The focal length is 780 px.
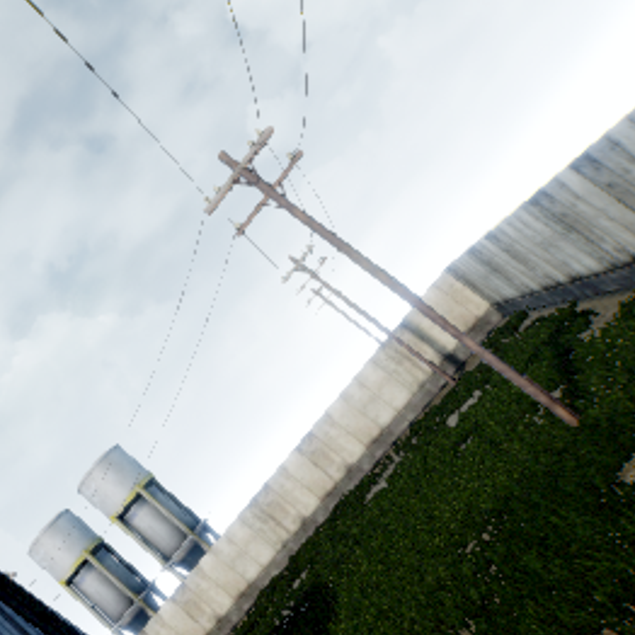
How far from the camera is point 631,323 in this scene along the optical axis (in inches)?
784

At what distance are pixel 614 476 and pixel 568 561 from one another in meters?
2.02

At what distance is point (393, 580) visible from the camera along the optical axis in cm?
1990

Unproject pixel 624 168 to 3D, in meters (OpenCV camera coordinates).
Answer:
(5.65, -2.76, 16.87)

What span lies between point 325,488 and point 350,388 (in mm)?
5408

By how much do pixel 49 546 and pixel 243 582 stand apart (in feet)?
48.3

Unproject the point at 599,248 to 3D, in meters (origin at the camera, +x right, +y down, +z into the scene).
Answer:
(6.95, -1.63, 22.22)

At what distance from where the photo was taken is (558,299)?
30.3 metres

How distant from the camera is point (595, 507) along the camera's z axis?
1368 centimetres

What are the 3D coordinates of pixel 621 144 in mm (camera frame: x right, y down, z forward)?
(5301, -3055, 15994)

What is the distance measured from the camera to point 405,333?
41.6 metres

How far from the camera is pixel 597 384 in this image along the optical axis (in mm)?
17903

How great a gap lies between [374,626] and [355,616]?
2613mm

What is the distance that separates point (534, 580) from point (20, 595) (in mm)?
14666

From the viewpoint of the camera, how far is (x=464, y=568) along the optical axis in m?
15.9

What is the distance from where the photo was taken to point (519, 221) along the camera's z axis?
979 inches

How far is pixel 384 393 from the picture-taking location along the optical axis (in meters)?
41.5
